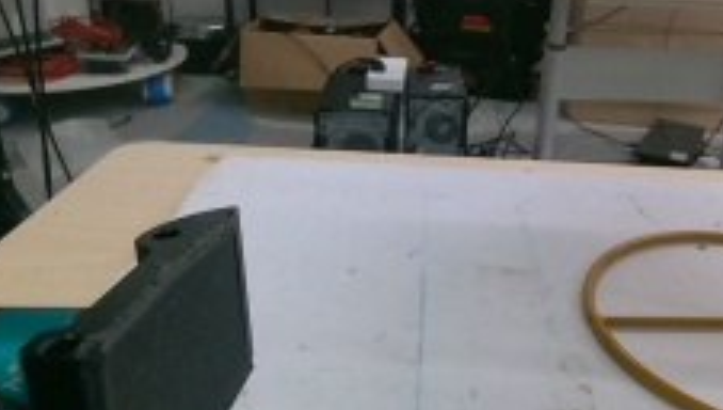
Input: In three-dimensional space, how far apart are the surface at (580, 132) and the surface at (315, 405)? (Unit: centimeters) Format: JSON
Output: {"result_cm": 252}
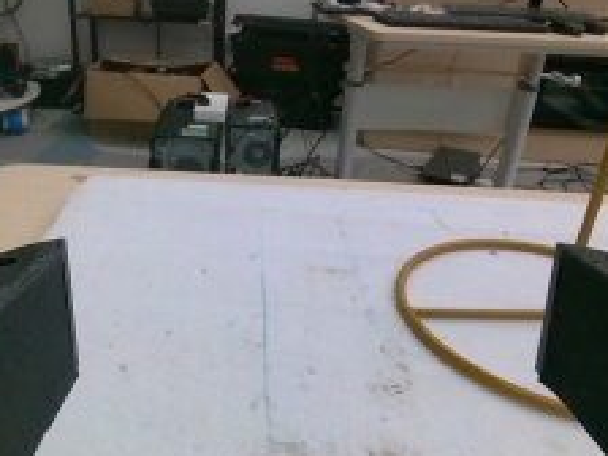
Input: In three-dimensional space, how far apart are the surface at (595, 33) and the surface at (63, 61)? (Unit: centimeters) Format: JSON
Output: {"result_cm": 244}
